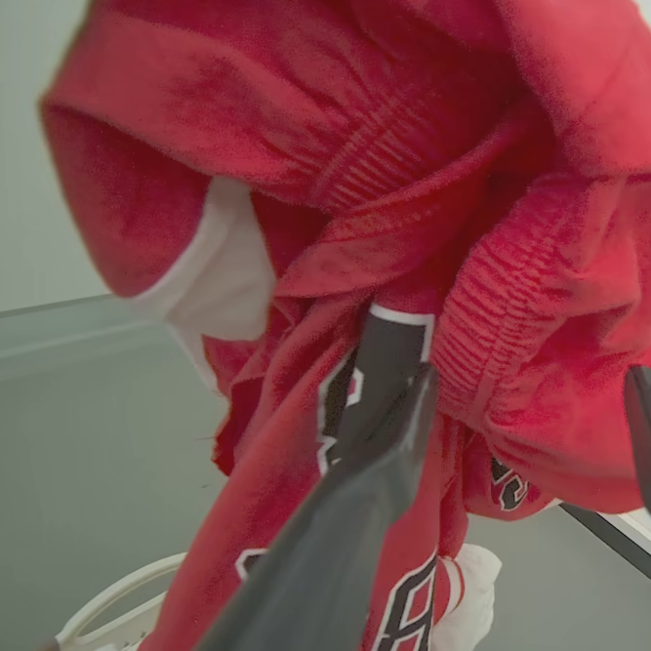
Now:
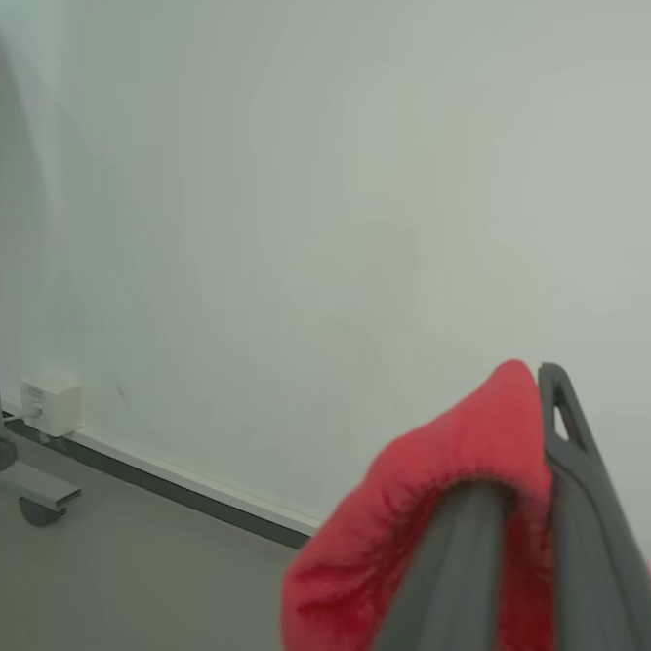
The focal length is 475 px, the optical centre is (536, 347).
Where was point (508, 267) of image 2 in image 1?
out of view
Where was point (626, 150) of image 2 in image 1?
out of view
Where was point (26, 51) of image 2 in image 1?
out of view
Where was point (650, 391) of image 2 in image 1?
out of view
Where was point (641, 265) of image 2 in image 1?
out of view
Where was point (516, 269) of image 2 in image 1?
out of view
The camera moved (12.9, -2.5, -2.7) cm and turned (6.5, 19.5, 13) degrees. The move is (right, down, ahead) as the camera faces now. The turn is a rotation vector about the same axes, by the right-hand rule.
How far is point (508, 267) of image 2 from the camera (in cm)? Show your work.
In image 1: out of view, so can't triangulate
Depth ≈ 61.5 cm
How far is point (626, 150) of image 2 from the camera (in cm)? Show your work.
In image 1: out of view, so can't triangulate
Depth ≈ 55.2 cm
